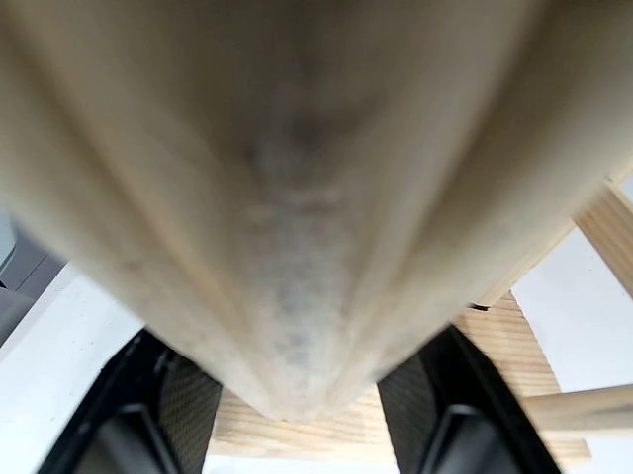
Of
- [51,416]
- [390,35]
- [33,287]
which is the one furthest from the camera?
[33,287]

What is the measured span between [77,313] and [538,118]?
26.0 cm

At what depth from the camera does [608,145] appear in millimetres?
48

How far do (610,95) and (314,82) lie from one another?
42 mm

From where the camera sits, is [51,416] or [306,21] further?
[51,416]

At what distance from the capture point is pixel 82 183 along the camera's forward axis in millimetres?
49

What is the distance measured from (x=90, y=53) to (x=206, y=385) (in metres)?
0.068

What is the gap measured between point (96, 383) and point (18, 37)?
0.061 m

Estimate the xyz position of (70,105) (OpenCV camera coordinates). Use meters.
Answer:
(-0.036, -0.022, 0.044)

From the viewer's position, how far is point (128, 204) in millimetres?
49

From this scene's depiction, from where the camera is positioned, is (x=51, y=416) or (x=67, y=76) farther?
(x=51, y=416)

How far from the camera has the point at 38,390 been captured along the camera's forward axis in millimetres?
175

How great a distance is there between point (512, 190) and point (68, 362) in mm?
242

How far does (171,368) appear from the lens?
0.204 ft

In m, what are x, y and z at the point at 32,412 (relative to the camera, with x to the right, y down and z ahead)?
(-0.158, 0.090, 0.167)

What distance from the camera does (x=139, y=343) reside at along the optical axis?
0.064 m

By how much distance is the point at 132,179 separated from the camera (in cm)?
4.7

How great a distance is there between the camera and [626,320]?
27.7 centimetres

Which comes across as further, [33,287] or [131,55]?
[33,287]

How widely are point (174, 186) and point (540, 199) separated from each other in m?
0.058

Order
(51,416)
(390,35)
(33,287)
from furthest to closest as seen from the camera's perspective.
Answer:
1. (33,287)
2. (51,416)
3. (390,35)

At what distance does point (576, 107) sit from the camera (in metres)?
0.041

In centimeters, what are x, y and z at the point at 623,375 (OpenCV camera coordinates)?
(25.8, 9.9, 24.2)
